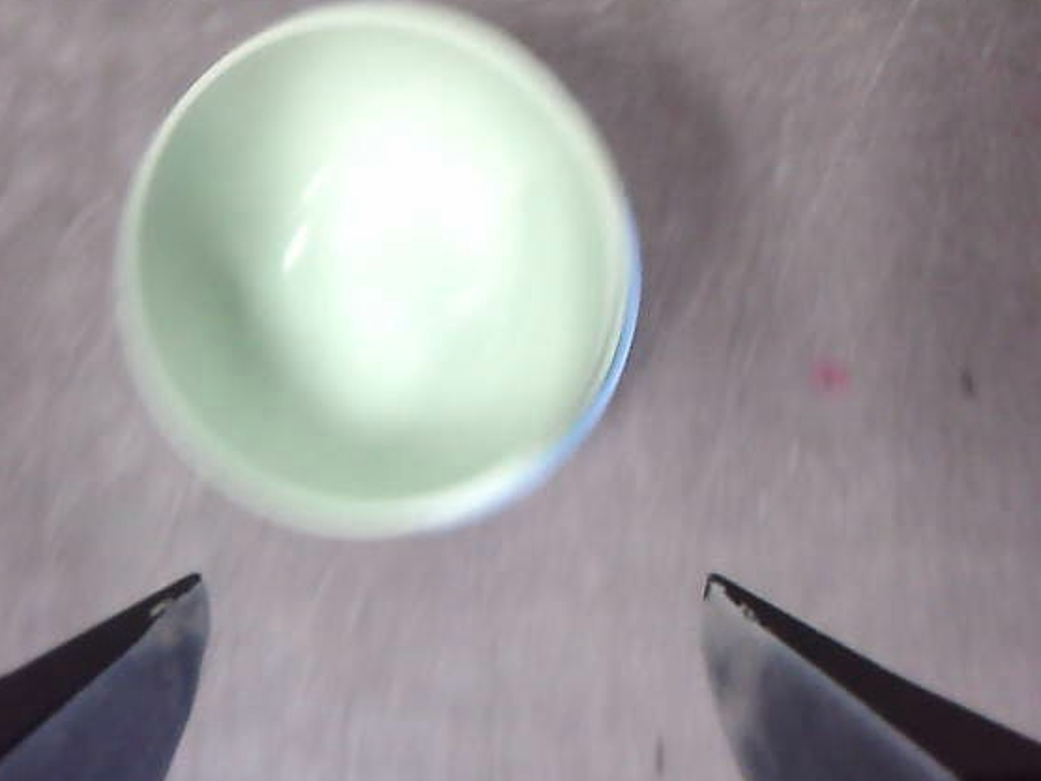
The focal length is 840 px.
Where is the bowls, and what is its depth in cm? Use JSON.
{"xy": [377, 266], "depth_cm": 30.3}
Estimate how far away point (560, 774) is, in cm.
27.3
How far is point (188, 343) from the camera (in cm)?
25.1
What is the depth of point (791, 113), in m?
0.267
